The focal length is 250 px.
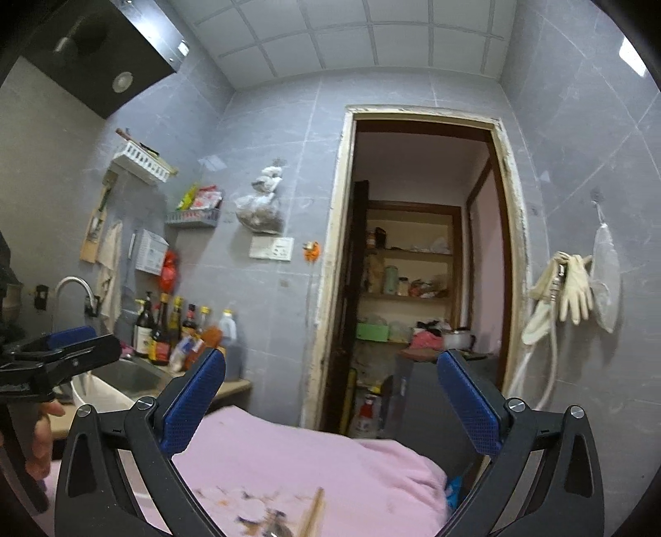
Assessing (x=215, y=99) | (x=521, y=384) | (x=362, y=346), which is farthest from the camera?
(x=362, y=346)

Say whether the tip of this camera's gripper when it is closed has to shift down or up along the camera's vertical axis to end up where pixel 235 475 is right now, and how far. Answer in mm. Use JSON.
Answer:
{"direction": "down", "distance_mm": 280}

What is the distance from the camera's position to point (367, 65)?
3.349 ft

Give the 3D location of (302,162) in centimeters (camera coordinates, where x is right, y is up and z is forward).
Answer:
(-10.7, 47.4, 99.2)

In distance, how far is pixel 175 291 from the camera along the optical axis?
1.017 meters

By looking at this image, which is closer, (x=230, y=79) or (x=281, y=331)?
(x=281, y=331)

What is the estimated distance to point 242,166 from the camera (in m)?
1.066

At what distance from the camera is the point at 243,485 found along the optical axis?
10.53 inches

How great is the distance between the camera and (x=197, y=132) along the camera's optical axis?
3.462 ft

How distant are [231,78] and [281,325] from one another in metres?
1.501

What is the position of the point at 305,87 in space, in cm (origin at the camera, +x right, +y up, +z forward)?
(-12.0, 102.3, 110.3)

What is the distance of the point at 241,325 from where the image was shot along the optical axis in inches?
35.69

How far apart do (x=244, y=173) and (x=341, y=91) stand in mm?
652

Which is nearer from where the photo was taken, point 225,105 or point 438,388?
point 438,388

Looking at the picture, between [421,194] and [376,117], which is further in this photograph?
[421,194]

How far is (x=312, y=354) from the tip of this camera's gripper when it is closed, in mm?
744

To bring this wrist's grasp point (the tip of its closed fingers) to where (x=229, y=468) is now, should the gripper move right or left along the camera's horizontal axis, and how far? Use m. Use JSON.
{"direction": "left", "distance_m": 0.163}

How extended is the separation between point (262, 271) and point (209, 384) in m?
0.861

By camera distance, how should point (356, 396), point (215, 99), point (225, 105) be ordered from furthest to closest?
point (356, 396) → point (225, 105) → point (215, 99)

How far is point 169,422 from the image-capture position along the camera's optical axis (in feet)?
0.204

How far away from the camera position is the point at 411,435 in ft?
3.240

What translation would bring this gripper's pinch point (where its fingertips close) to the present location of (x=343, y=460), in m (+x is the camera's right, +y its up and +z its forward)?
(0.028, -0.306, 0.252)

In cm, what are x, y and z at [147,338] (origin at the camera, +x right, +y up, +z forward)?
(-68.3, -23.5, 76.5)

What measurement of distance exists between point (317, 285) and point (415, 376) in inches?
25.16

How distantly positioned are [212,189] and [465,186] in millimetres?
1980

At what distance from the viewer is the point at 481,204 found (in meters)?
1.535

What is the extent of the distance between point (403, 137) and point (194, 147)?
54.89 inches
